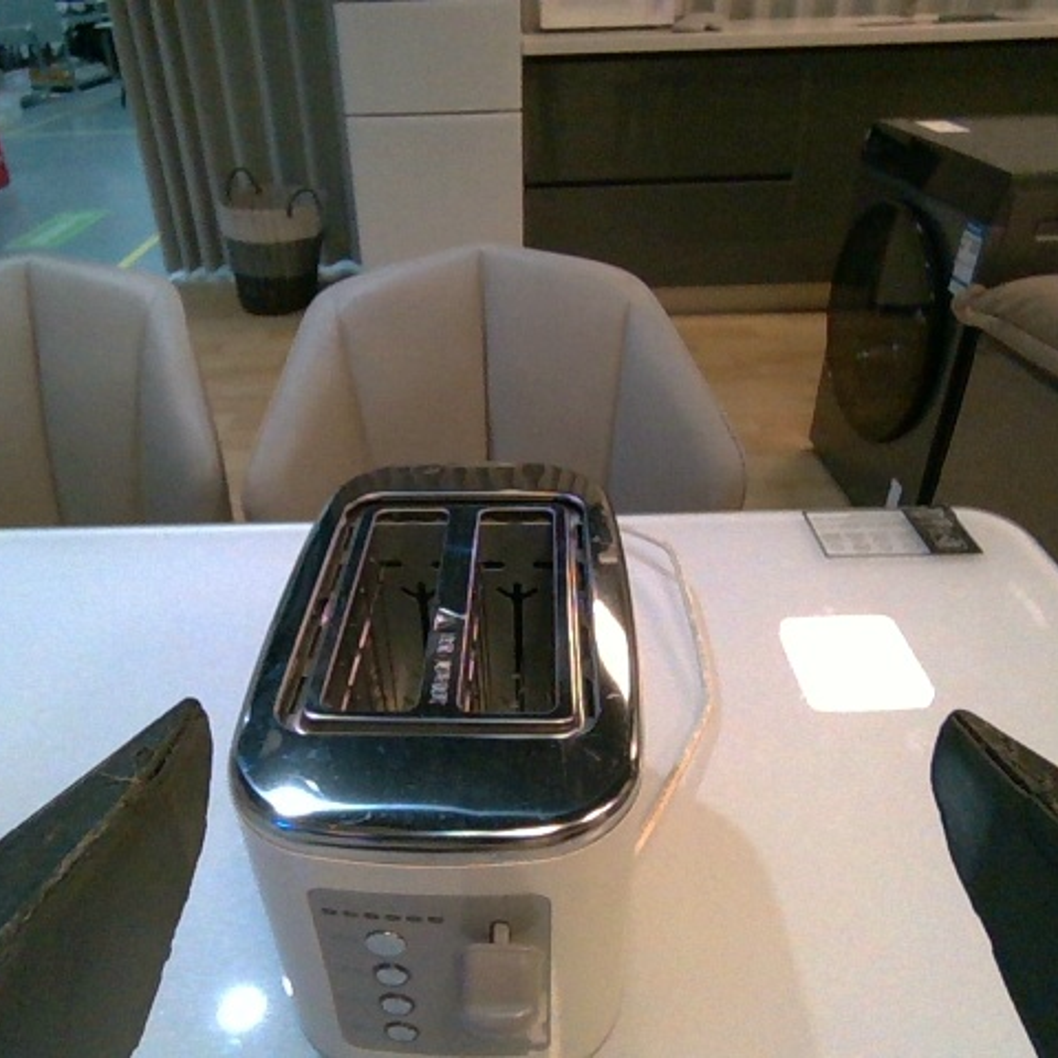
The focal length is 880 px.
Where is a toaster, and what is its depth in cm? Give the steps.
Location: (437, 759)
Edge pixels: (232, 761), (638, 761)
Apparent span = 638 - 232 = 406 px
Real span ≈ 14.2 cm
Distance = focal length * real span / apparent span = 880 * 14.2 / 406 = 30.8 cm
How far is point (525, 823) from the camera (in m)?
0.282
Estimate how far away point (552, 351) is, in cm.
91.4
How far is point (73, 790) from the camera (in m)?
0.082
